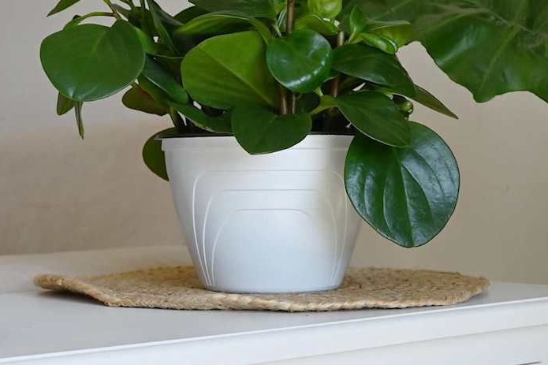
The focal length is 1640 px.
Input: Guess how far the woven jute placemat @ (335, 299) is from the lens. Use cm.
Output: It's 129.3 centimeters away.
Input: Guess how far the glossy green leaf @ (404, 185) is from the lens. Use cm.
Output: It's 127.2 centimeters away.
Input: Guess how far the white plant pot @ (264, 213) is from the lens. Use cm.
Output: It's 131.3 centimeters away.
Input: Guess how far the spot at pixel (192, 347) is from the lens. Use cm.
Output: It's 112.4 centimeters away.
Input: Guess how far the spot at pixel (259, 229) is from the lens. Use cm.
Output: It's 131.6 centimeters away.
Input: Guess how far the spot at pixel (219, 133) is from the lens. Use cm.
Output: It's 130.9 centimeters away.
